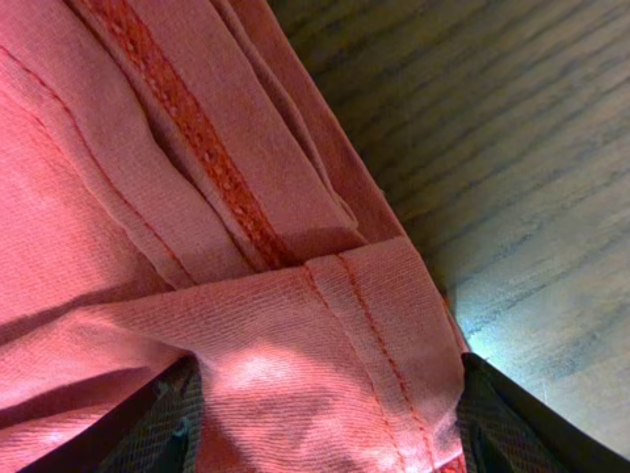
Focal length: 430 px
Measured left/right from the fingertips, the red cloth @ (155, 221) sits 34 millimeters to the left.
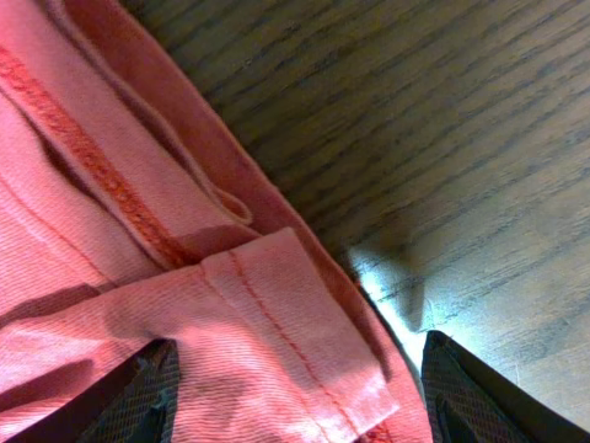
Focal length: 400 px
Measured left/right from the fingertips, the red cloth @ (108, 234) sits 41 millimeters to the left.
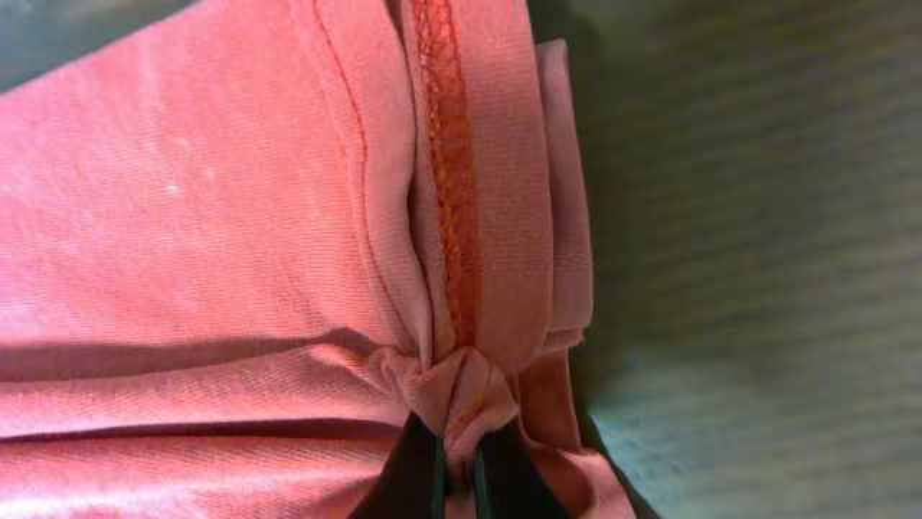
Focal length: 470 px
Measured left/right from the fingertips, the red cloth @ (296, 265) sits 31 millimeters to the left.
